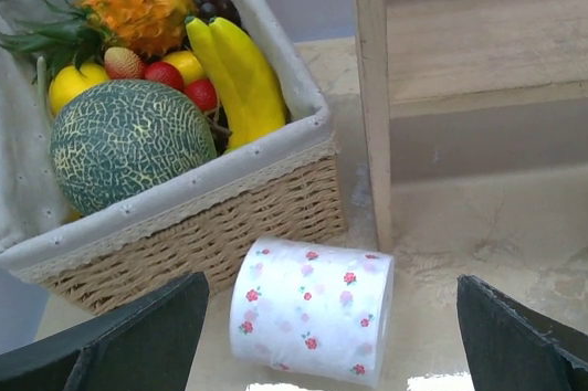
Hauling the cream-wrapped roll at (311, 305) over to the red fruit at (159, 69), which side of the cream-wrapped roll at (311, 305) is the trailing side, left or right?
Right.
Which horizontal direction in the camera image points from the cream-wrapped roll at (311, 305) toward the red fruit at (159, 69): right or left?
Left.
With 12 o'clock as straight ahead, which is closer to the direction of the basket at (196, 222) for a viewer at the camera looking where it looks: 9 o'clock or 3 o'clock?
9 o'clock.
